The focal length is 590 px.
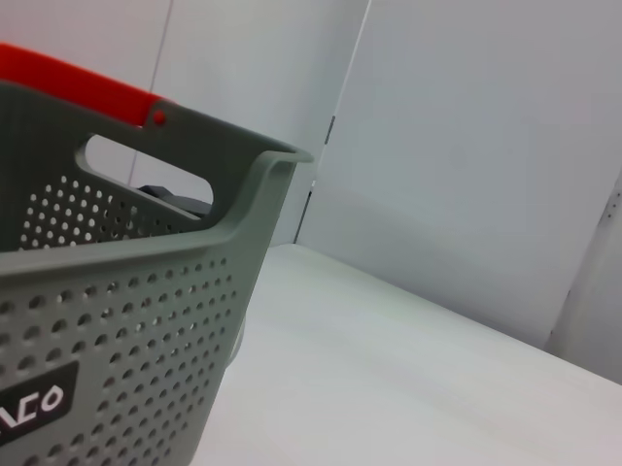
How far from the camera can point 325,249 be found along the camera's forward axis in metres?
0.90

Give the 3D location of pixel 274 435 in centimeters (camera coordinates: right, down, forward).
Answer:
(-2.0, 13.2, 39.3)

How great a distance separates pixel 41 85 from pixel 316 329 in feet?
1.09

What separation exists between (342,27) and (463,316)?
42.5cm

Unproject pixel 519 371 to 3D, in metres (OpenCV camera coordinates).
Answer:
(0.239, 0.151, 0.664)

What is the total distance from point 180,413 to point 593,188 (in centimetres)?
64.9

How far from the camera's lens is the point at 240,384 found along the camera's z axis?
0.44 meters

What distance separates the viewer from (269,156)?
0.841ft

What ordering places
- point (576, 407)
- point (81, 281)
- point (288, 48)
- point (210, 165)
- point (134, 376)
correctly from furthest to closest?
point (288, 48) → point (576, 407) → point (210, 165) → point (134, 376) → point (81, 281)

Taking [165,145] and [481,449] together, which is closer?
[165,145]

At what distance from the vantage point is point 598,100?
74.5 cm

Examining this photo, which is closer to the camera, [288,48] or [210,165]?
[210,165]

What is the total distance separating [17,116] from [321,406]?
295mm

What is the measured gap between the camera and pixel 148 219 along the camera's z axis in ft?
1.22

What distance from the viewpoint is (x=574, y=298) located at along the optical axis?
779 mm

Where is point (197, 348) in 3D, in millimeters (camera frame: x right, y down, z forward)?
(-49, 51, 271)

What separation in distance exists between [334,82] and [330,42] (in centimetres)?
6.2

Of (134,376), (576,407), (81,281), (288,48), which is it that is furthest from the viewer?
(288,48)

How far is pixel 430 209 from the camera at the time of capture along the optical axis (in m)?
0.83

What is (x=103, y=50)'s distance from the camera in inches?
18.95

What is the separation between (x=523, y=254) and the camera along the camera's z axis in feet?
2.60

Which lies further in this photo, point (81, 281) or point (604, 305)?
point (604, 305)

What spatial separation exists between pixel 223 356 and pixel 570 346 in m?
0.63
